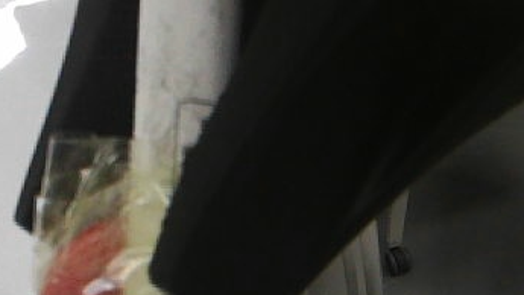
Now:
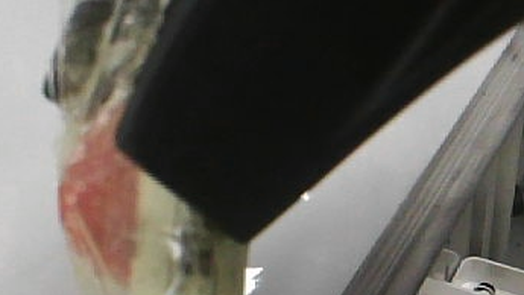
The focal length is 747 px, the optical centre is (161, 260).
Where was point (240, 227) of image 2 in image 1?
moved
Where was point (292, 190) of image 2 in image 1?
moved
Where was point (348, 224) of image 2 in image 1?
hidden
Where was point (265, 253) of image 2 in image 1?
out of view
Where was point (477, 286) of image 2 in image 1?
out of view
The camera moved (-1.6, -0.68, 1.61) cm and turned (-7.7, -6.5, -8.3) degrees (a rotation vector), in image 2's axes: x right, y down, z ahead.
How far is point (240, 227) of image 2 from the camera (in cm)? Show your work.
Match in image 1: it moved, so can't triangulate
Estimated depth ≈ 9.1 cm
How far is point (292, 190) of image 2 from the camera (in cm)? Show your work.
Match in image 1: it moved, so can't triangulate
Estimated depth ≈ 8.7 cm
